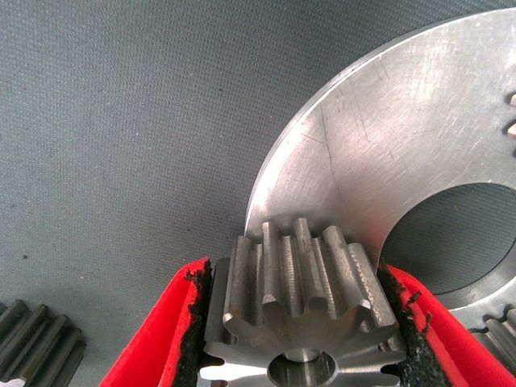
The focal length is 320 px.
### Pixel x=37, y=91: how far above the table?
About 0 mm

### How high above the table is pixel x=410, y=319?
About 36 mm

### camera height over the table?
About 87 mm

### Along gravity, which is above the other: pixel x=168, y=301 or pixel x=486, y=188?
Pixel x=168, y=301

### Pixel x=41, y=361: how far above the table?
About 16 mm

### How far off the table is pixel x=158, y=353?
About 44 mm

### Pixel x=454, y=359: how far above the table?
About 48 mm

